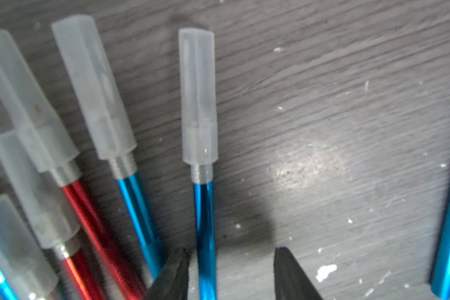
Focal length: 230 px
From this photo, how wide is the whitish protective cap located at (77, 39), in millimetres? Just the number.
12
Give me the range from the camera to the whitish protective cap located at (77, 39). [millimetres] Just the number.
66
